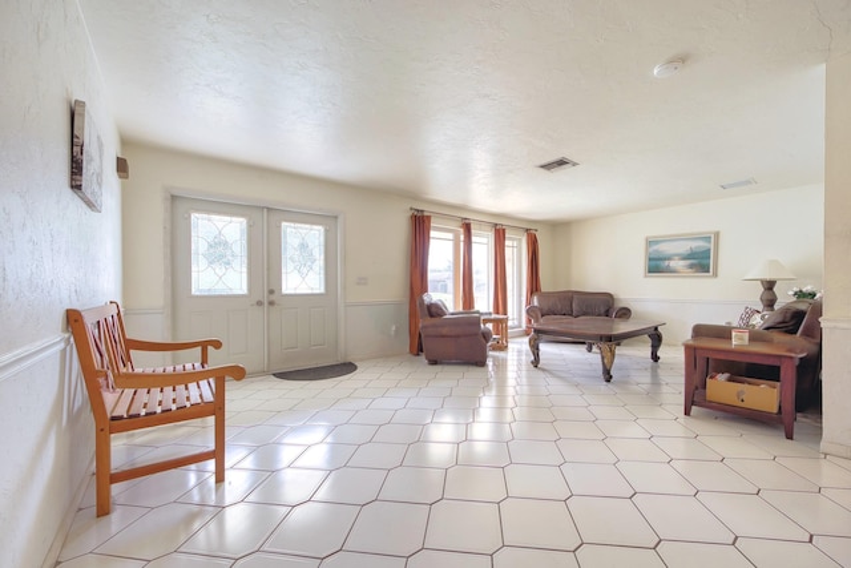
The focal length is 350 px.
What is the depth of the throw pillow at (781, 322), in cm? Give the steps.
Edges: (761, 327), (806, 309)
Physical span ≈ 36.6 cm
Span in the image = √((806 − 761)² + (327 − 309)²) = 48 px
Depth = focal length × physical span / span in the image = 350 × 36.6 / 48 = 266.9 cm
